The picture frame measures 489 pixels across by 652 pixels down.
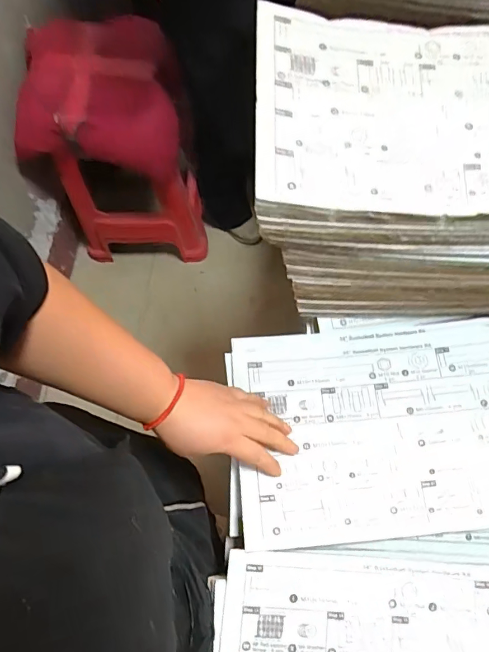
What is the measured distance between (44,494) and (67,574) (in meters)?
0.038

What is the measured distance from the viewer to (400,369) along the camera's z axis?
54.6 cm

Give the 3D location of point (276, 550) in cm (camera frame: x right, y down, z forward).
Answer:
(3.3, 23.9, 43.4)

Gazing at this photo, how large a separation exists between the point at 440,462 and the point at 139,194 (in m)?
1.412

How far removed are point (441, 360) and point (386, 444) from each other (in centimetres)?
13.4

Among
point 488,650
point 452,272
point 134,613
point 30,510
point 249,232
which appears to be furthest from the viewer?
point 249,232

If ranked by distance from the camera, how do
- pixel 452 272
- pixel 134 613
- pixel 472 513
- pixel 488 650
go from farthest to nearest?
pixel 452 272
pixel 472 513
pixel 488 650
pixel 134 613

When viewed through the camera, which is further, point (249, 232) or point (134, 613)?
point (249, 232)

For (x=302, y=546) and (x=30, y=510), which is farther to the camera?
(x=302, y=546)

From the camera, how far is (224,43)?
1.373 m

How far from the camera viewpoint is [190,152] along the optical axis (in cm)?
149.8

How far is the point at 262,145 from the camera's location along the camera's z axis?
466 millimetres

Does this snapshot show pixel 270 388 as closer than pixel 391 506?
No

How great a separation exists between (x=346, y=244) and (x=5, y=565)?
0.412 meters

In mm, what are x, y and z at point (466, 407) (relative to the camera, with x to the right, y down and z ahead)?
(273, 101, 516)

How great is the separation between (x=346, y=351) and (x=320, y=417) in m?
0.098

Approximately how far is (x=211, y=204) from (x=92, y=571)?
1.467m

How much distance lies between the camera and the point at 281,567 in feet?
1.393

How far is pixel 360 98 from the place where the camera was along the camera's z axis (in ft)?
1.656

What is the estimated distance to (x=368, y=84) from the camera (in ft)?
1.672

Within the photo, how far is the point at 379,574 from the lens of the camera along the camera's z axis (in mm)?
413

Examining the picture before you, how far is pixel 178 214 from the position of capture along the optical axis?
1488 millimetres

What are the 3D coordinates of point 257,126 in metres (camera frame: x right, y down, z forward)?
(0.016, -0.181, 0.473)
